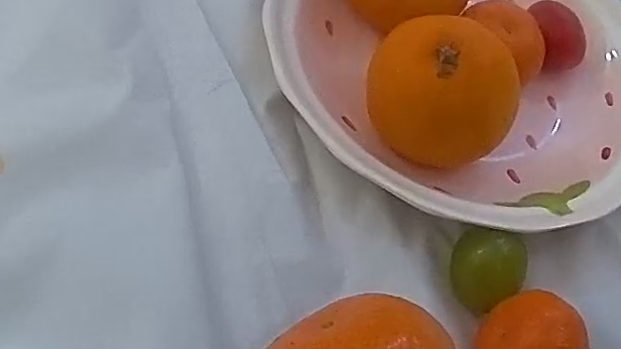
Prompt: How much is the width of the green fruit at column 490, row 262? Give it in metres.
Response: 0.03

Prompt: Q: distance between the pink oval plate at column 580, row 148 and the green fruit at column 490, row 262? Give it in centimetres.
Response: 10

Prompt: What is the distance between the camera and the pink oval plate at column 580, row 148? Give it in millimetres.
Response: 285

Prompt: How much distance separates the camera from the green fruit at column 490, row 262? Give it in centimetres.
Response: 23

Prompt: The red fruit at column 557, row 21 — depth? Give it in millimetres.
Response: 291

